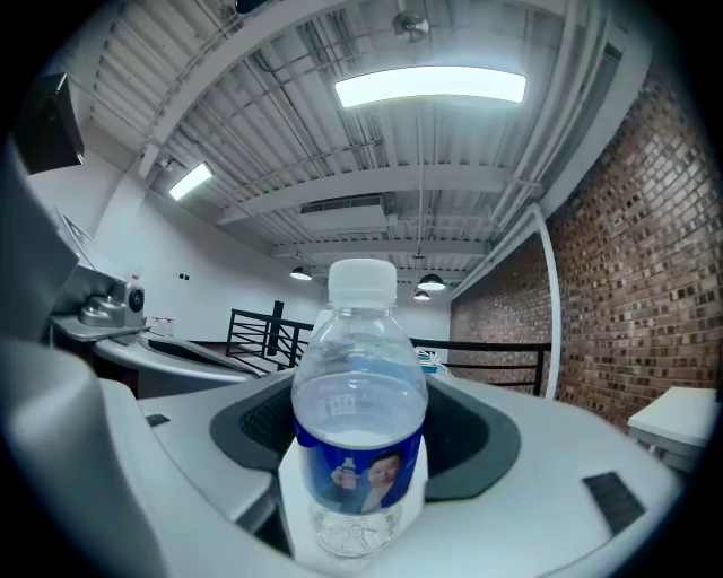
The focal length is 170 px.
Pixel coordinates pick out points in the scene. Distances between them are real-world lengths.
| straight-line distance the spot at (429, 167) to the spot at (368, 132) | 2.5 feet |
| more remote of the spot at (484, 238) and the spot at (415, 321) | the spot at (415, 321) |
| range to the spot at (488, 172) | 4.6 feet |
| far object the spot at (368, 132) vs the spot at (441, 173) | the spot at (441, 173) |
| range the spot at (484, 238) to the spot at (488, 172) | 5.5 feet |
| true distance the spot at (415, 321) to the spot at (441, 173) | 13.5 feet |
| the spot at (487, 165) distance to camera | 4.6 feet |
